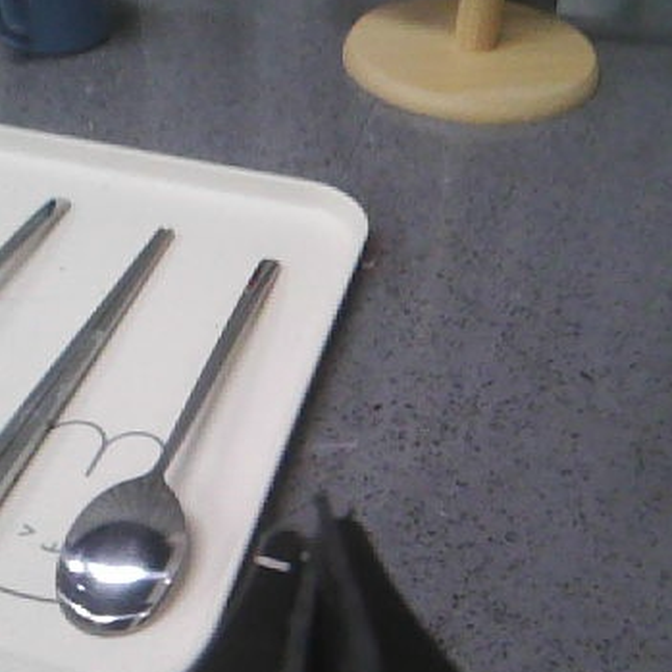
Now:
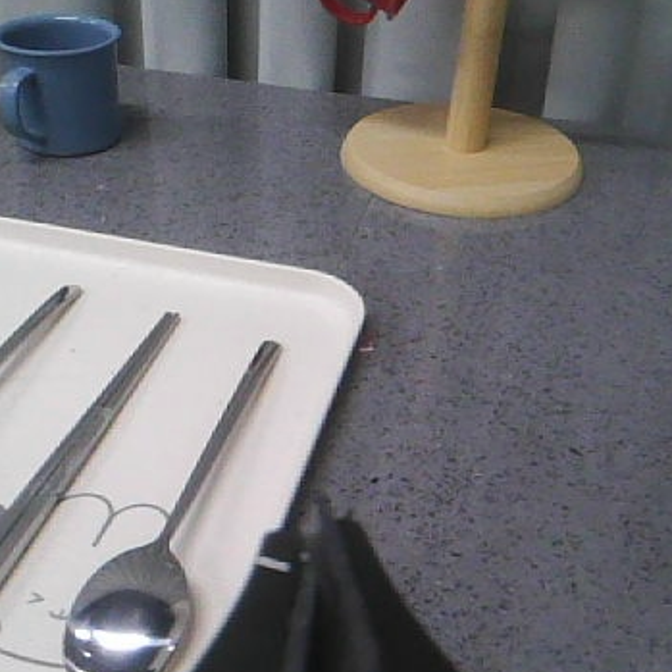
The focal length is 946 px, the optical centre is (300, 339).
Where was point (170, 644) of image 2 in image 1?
[167, 577]
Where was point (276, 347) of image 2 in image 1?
[275, 265]
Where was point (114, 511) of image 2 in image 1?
[107, 439]
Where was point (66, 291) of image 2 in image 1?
[53, 204]
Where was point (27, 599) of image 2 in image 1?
[18, 532]
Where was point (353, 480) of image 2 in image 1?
[355, 407]
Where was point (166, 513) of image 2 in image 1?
[161, 442]
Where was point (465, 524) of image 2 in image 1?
[470, 453]
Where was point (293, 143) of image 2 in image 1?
[292, 41]
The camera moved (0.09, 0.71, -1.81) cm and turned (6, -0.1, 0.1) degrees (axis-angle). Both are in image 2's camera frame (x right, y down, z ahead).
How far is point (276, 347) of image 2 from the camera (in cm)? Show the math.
Same point in image 1: (275, 265)
Lens distortion: small
Without the rotation = (275, 265) rotated by (-6, 0.1, -0.1) degrees = (277, 364)
Parallax in y = 364 - 347 = 17 px
Pixels from centre = 364 - 339 = 25 px
Depth = (focal length * move down - pixels from centre * move ahead) / parallax = (946 * 0.71 - 25 * (-1.81)) / 17 = (671.66 - (-45.25)) / 17 = 716.91 / 17 = 42.2 cm
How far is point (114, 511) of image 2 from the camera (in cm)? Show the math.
Same point in image 1: (107, 439)
Lens distortion: small
Without the rotation = (107, 439) rotated by (-6, 0.1, -0.1) degrees = (106, 541)
Parallax in y = 541 - 511 = 30 px
Pixels from centre = 541 - 339 = 202 px
Depth = (focal length * move down - pixels from centre * move ahead) / parallax = (946 * 0.71 - 202 * (-1.81)) / 30 = (671.66 - (-365.62)) / 30 = 1037.28 / 30 = 34.6 cm
